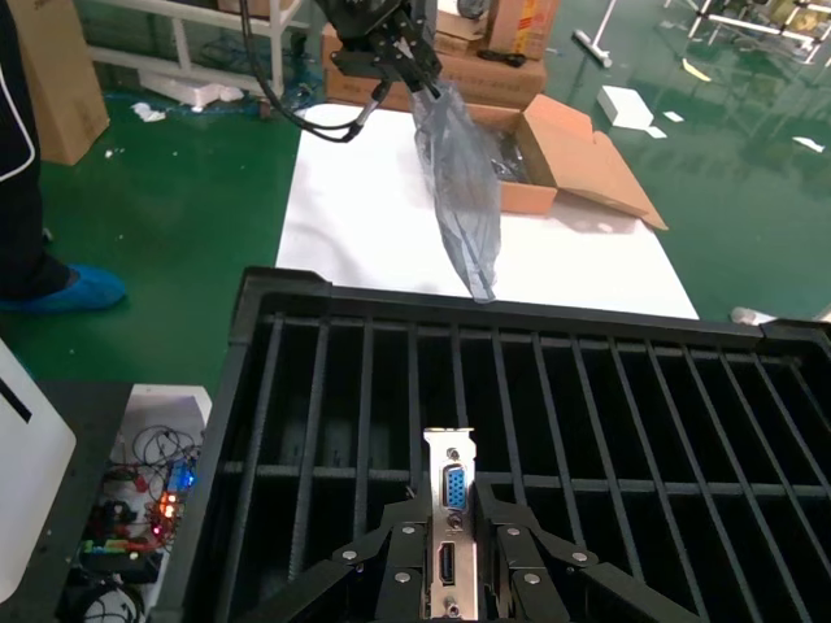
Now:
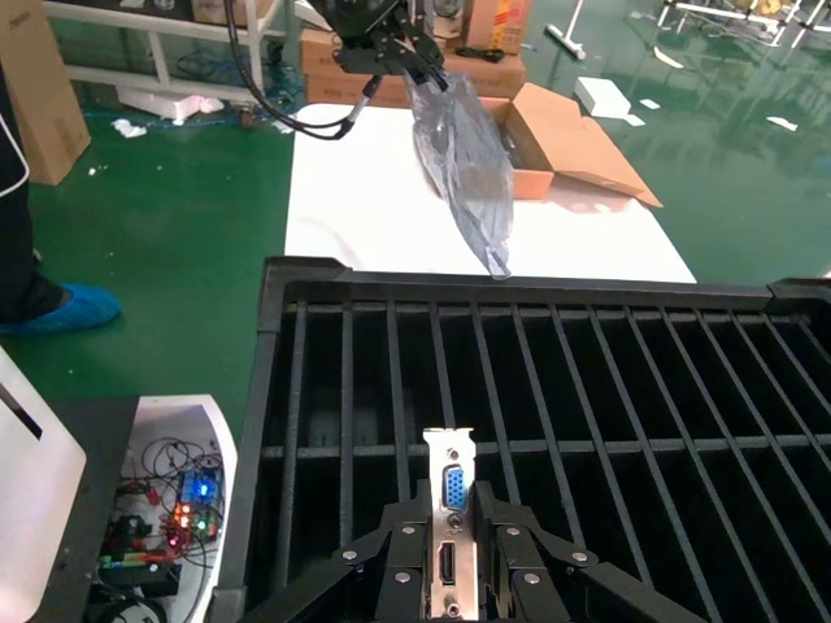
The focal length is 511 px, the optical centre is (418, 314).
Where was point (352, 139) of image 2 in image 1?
[362, 142]
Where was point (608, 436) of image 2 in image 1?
[576, 473]
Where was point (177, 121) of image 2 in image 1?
[196, 108]
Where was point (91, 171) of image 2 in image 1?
[107, 154]
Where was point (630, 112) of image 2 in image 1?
[652, 124]
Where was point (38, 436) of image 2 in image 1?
[26, 419]
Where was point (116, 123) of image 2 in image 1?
[135, 107]
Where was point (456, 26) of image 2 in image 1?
[480, 28]
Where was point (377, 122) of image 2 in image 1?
[390, 125]
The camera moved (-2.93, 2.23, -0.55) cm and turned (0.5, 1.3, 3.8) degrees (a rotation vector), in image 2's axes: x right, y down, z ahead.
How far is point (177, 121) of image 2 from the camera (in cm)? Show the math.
Same point in image 1: (196, 108)
Lens distortion: small
With the camera's turn undone = (196, 108) rotated by (-0.5, -1.3, -3.8) degrees = (170, 127)
Disparity in x = 170 − 177 = -7 px, too small to triangulate
Depth by eye ≈ 207.8 cm
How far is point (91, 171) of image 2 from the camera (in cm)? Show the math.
Same point in image 1: (107, 154)
Lens distortion: small
With the camera's turn undone = (107, 154) rotated by (-0.5, -1.3, -3.8) degrees = (82, 178)
Disparity in x = 82 − 91 = -9 px, too small to triangulate
Depth by eye ≈ 180.5 cm
